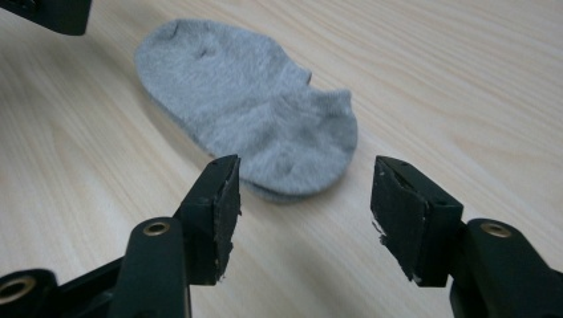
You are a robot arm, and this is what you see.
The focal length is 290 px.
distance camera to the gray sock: 17.9 cm.
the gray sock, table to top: 1.9 cm.
